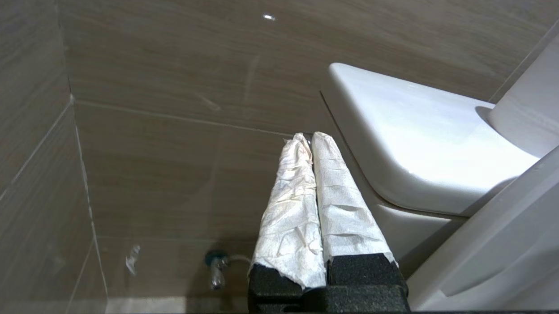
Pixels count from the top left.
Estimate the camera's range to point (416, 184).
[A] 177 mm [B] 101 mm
[A]
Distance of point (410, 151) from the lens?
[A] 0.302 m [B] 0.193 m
[B]
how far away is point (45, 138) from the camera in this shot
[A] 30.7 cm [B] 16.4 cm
[A]
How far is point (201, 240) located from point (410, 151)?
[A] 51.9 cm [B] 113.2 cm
[A]
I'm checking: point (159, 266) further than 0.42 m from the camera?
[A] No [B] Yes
[B]
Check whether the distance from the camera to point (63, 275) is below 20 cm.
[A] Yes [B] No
[B]
